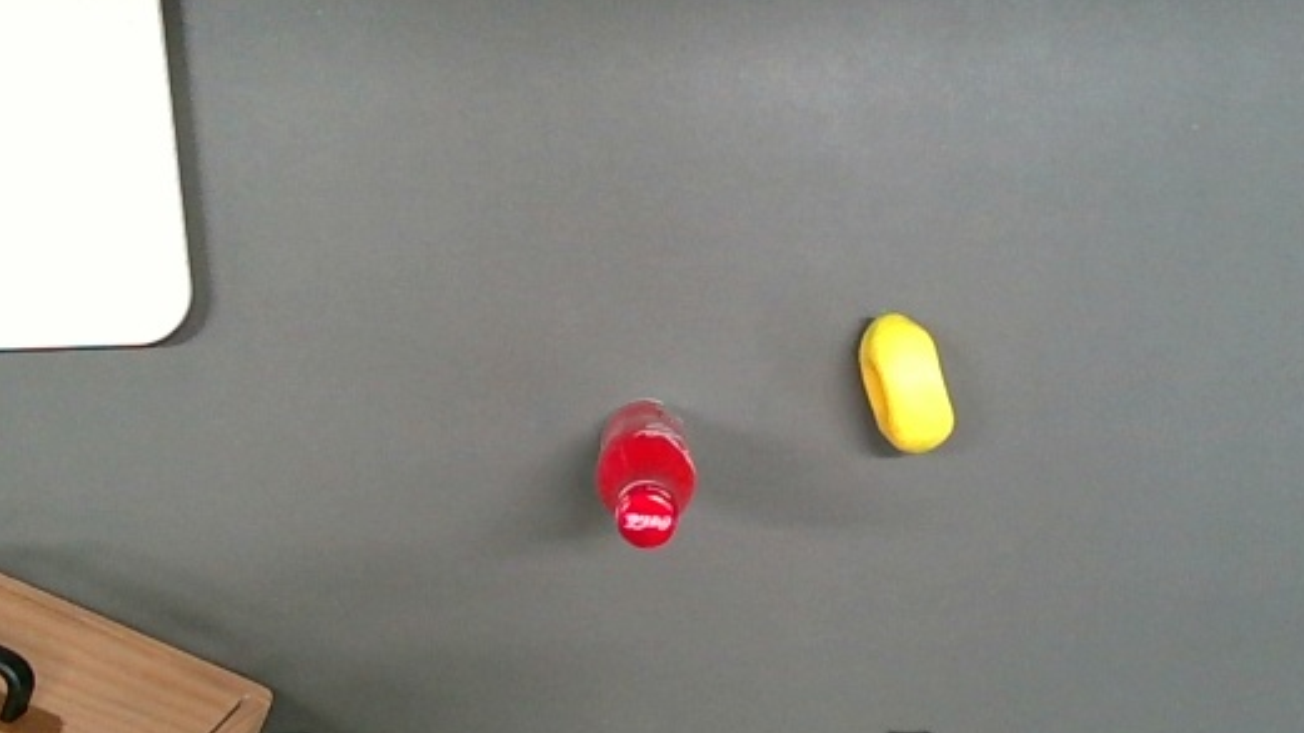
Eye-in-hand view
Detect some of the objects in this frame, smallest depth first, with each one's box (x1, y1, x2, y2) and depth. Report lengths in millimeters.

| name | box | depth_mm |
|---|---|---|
| red bottle | [596, 400, 696, 548] | 496 |
| yellow object | [858, 313, 954, 453] | 570 |

